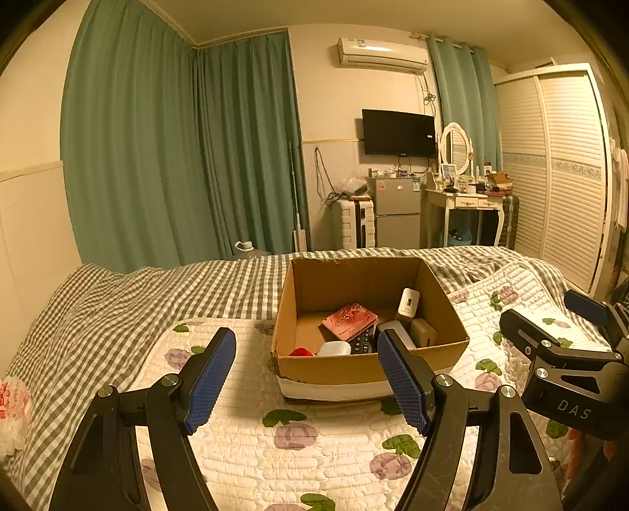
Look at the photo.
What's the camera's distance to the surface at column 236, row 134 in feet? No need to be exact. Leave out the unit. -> 6
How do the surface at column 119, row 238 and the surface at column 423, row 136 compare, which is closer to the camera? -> surface at column 119, row 238
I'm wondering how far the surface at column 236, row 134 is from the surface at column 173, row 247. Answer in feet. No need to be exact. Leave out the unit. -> 4
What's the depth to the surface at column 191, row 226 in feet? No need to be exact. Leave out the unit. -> 6
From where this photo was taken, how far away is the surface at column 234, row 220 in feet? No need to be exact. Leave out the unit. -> 7
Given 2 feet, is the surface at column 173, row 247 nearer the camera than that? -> no
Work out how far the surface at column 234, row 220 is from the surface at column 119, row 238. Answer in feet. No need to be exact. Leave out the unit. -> 4
